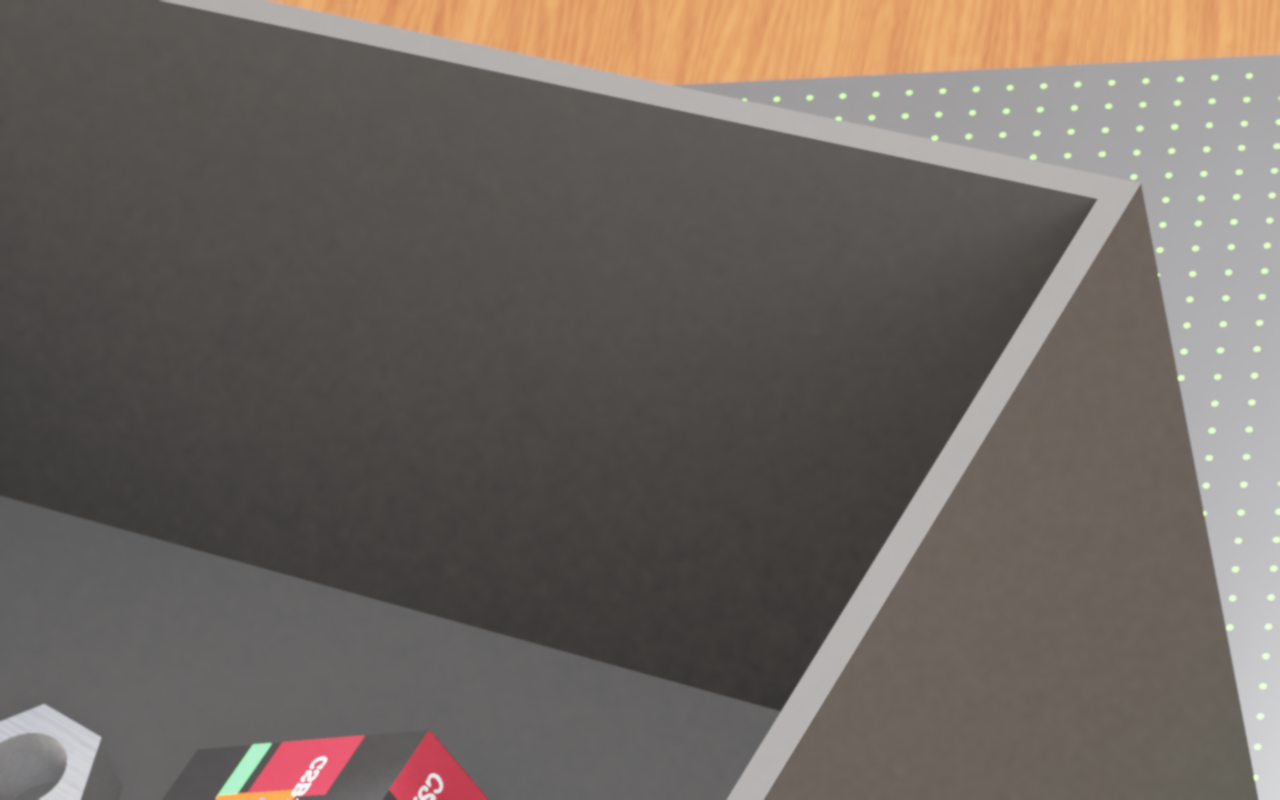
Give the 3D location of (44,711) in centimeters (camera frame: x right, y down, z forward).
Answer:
(-15.6, 8.2, 125.7)

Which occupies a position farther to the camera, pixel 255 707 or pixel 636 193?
pixel 255 707

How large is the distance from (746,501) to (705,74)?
4.130 feet

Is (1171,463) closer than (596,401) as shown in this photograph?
Yes

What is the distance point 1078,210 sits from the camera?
1027mm

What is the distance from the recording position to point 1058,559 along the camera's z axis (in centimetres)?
102.6

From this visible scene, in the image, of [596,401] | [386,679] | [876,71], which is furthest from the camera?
[876,71]

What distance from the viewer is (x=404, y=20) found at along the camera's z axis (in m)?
2.493

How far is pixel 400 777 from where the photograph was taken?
1.143 meters

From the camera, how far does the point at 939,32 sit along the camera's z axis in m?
2.397

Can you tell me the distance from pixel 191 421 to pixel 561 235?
180 mm

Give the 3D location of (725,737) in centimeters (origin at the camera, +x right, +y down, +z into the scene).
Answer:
(2.2, 8.7, 122.8)

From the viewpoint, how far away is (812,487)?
115.0 centimetres

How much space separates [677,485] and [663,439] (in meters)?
0.017

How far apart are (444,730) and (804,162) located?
25.1 centimetres

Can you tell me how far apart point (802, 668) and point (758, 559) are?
0.040 metres

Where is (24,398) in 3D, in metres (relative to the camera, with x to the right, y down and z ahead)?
(-0.167, 0.000, 1.302)

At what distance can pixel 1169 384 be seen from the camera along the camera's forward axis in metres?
1.059

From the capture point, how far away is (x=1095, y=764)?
3.508 ft

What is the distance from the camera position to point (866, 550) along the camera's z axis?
3.800ft

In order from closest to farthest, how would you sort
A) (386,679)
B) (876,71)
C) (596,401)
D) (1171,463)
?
1. (1171,463)
2. (596,401)
3. (386,679)
4. (876,71)

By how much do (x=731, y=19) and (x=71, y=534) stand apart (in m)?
1.150
